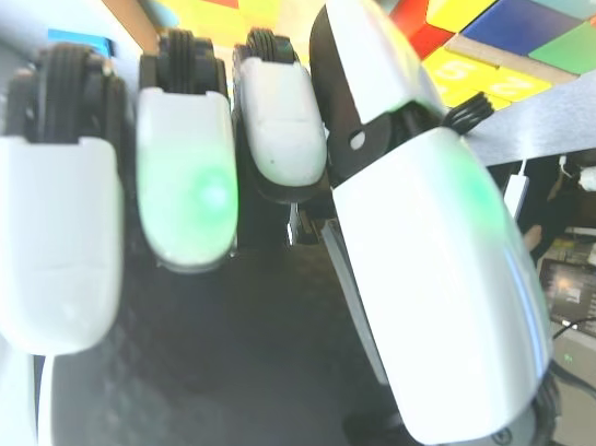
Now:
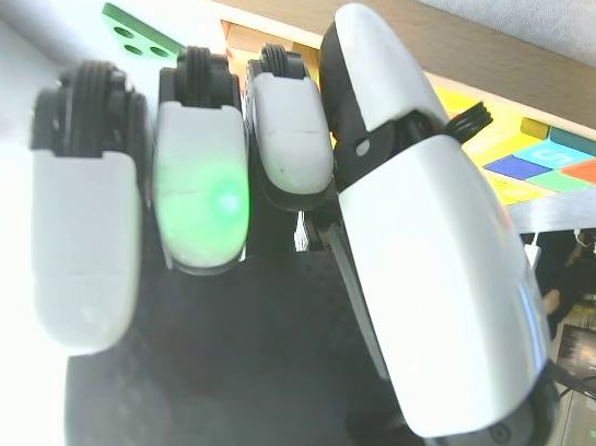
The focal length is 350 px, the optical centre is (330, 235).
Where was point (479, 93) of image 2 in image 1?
out of view
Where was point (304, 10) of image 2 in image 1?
out of view
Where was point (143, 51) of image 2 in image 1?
out of view
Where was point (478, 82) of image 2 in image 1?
out of view
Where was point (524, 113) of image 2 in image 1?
out of view
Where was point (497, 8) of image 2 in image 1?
out of view
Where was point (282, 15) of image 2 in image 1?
out of view
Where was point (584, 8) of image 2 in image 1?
out of view
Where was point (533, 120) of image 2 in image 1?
out of view
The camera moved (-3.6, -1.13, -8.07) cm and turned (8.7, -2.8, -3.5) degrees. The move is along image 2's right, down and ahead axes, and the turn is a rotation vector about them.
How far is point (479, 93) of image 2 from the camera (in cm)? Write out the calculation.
In image 1: out of view, so can't triangulate
Depth ≈ 15.1 cm
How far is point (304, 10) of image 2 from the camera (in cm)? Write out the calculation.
In image 1: out of view, so can't triangulate
Depth ≈ 13.7 cm
